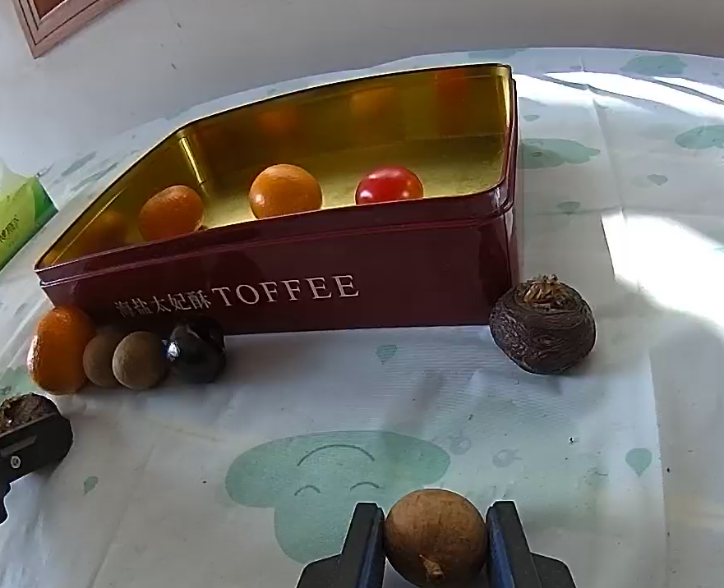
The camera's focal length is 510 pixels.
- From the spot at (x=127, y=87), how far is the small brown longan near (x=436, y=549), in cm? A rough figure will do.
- 93 centimeters
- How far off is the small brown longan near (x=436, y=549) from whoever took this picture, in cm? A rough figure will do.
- 10 centimeters
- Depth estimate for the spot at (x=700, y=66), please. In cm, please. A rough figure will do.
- 37 centimeters
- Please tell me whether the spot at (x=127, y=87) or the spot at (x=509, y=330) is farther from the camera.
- the spot at (x=127, y=87)
